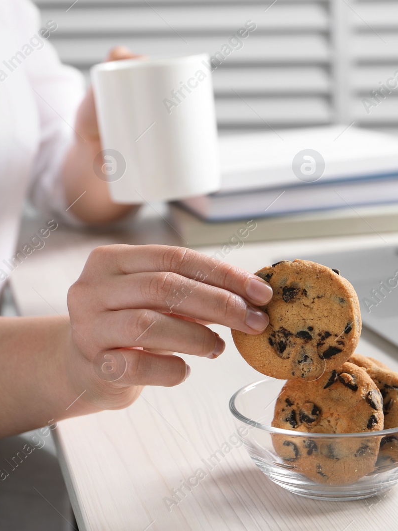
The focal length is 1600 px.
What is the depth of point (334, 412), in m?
0.828
